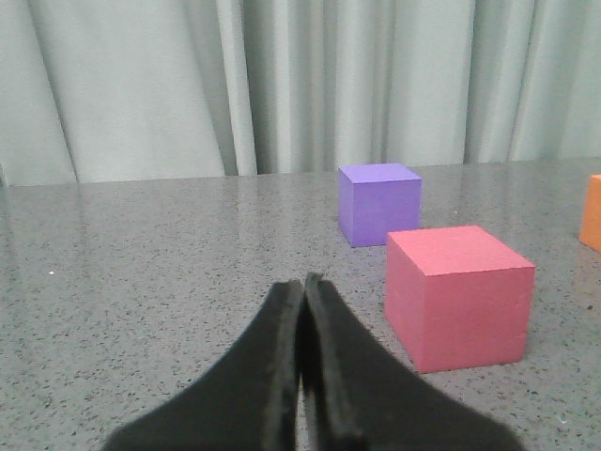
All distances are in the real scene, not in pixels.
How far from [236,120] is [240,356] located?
57.4 cm

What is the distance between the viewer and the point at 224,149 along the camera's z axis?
25.86 inches

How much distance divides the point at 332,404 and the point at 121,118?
61.4 cm

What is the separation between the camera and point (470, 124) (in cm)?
69.3

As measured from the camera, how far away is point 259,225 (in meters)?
0.465

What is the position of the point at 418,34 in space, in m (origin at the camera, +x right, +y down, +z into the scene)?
(0.159, -0.231, 0.630)

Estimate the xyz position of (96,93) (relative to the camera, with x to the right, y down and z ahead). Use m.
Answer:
(-0.265, -0.144, 0.600)

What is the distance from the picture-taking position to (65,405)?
234 millimetres

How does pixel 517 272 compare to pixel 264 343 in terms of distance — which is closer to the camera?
pixel 264 343

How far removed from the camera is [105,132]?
0.617 meters

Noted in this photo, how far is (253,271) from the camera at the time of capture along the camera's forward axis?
36.8 centimetres

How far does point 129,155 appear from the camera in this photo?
2.065ft

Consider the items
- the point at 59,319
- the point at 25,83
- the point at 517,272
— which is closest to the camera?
the point at 517,272

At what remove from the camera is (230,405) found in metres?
0.064

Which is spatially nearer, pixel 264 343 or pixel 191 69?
pixel 264 343

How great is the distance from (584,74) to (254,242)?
1.909 feet

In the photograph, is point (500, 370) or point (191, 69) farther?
point (191, 69)

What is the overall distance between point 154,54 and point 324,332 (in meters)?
0.577

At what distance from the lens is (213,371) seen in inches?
2.95

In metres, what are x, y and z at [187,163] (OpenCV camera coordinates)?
(-0.158, -0.058, 0.641)

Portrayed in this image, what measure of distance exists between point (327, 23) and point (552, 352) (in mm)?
501

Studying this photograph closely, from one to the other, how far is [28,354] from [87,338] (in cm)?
3.2

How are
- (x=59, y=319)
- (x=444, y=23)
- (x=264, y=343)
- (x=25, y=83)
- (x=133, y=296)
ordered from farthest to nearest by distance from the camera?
(x=444, y=23) → (x=25, y=83) → (x=133, y=296) → (x=59, y=319) → (x=264, y=343)
